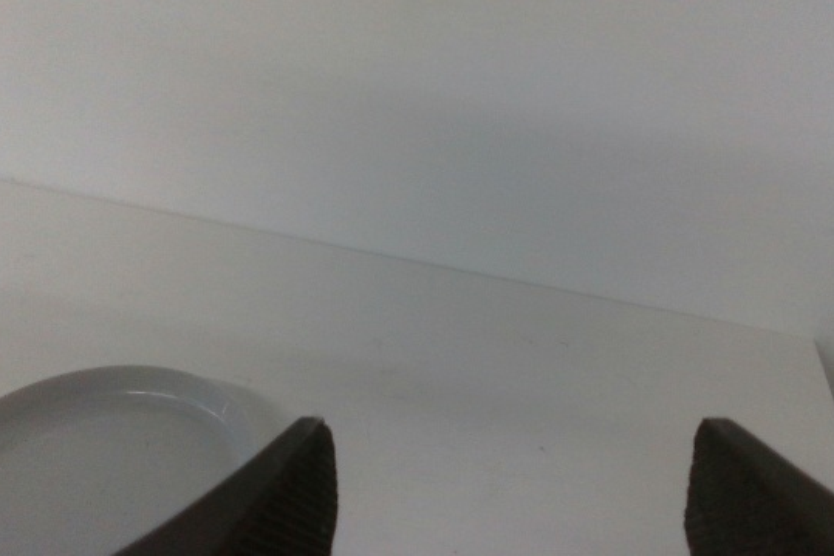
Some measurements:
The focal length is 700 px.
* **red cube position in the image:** Red cube not found
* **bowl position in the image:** 112,448
